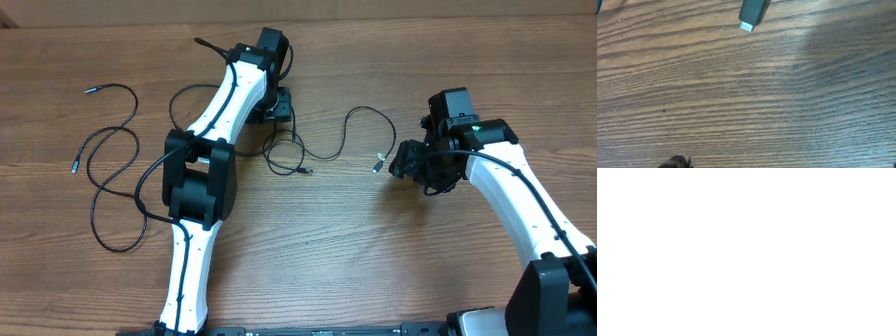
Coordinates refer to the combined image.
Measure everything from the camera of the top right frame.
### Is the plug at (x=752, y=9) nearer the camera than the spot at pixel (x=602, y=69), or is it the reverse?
Going with the plug at (x=752, y=9).

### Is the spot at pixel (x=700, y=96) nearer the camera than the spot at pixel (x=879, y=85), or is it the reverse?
Going with the spot at pixel (x=879, y=85).

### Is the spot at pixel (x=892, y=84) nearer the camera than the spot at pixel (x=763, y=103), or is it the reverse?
Going with the spot at pixel (x=892, y=84).

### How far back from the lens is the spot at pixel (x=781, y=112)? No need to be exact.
Roughly 201 mm from the viewpoint.

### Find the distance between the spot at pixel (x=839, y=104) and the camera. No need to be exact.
Approximately 182 mm.

